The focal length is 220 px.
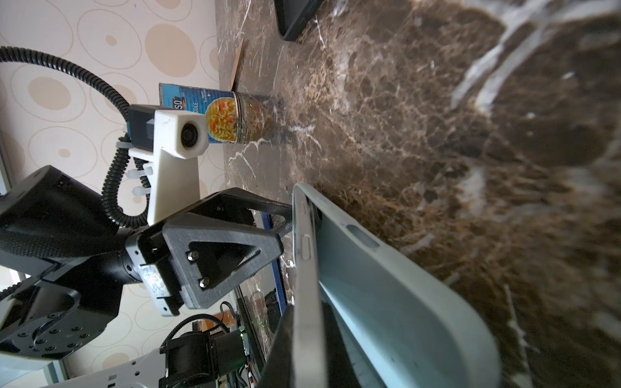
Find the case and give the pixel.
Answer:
(386, 302)

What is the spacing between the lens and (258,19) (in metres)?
0.248

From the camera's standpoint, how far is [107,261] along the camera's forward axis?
0.199 meters

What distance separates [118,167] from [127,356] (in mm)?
752

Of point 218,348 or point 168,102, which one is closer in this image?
point 168,102

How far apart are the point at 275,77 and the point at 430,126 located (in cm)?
18.1

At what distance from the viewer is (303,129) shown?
0.588ft

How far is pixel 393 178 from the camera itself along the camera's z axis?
0.105 metres

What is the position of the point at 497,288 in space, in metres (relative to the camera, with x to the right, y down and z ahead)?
(0.062, 0.030, 0.072)

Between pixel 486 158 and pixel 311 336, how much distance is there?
0.076 metres

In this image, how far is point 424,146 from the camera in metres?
0.090

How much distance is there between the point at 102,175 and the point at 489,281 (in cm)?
70.9

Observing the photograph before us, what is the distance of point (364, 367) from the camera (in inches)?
4.83

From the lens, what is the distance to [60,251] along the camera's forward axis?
16.1 cm

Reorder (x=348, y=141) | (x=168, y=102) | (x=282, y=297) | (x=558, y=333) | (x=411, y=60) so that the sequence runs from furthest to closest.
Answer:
(x=168, y=102)
(x=282, y=297)
(x=348, y=141)
(x=411, y=60)
(x=558, y=333)

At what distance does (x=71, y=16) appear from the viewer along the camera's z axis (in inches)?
17.17

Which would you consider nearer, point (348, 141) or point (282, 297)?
point (348, 141)

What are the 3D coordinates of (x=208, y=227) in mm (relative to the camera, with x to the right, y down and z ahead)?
(-71, 23, 150)
